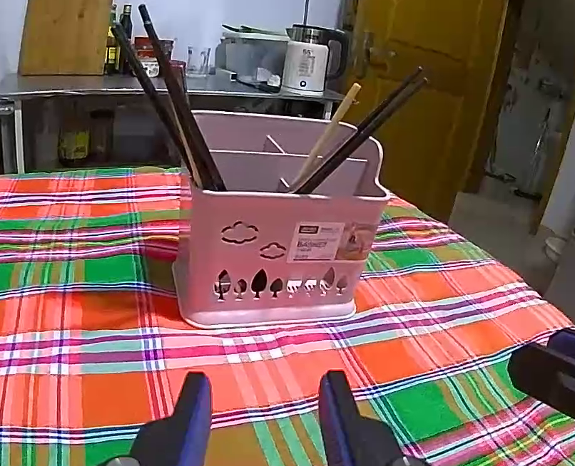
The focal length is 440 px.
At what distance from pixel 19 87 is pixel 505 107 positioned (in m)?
3.50

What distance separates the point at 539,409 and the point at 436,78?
172.7cm

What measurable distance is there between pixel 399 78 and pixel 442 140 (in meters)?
0.43

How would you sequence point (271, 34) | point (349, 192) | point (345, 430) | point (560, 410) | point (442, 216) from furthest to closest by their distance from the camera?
point (442, 216)
point (271, 34)
point (349, 192)
point (560, 410)
point (345, 430)

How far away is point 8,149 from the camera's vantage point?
1046 mm

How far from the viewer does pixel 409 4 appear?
4.978 feet

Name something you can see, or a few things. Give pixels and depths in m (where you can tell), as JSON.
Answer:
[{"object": "wooden door", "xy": [425, 17], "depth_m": 1.576}, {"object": "kettle", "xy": [311, 63], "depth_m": 1.365}, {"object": "cutting board", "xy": [65, 19], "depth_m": 1.284}, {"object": "pale wooden chopstick", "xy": [329, 133]}, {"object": "metal counter", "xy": [98, 87], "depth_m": 1.148}, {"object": "pink utensil basket", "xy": [280, 245], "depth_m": 0.308}]

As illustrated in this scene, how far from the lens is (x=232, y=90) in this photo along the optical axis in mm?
1314

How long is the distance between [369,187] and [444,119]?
1.73 metres

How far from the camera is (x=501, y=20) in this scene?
1.76 meters

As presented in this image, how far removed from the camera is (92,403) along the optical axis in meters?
0.23

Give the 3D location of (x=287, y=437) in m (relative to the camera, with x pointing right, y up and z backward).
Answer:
(0.001, -0.119, -0.238)

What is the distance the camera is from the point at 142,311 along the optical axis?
312mm

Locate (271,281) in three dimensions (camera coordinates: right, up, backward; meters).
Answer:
(-0.012, -0.036, -0.323)

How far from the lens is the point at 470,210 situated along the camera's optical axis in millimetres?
2957

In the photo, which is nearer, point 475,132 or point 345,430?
point 345,430

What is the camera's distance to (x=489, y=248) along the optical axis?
242.1cm

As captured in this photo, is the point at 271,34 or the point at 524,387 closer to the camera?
the point at 524,387
